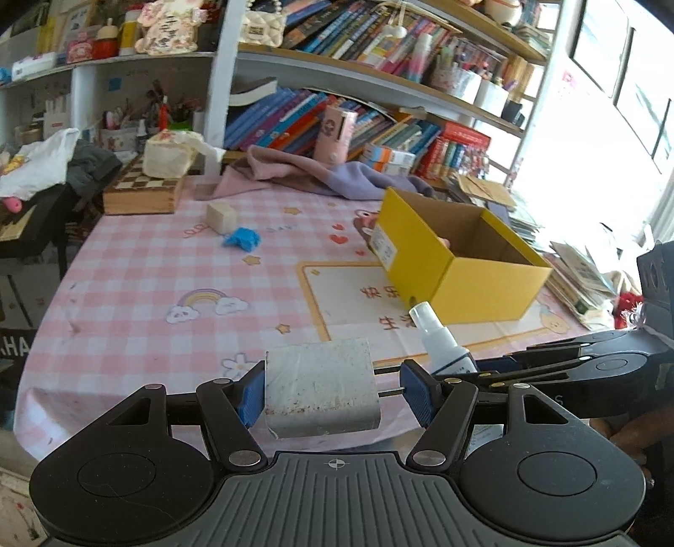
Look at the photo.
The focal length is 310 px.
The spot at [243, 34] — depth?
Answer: about 50.9 cm
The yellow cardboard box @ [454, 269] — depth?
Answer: about 37.6 cm
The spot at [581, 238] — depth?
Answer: about 144.5 cm
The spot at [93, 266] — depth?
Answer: about 36.1 cm
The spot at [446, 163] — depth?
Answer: about 101.7 cm
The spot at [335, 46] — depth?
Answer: about 64.2 cm
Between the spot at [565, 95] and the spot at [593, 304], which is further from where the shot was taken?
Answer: the spot at [565, 95]
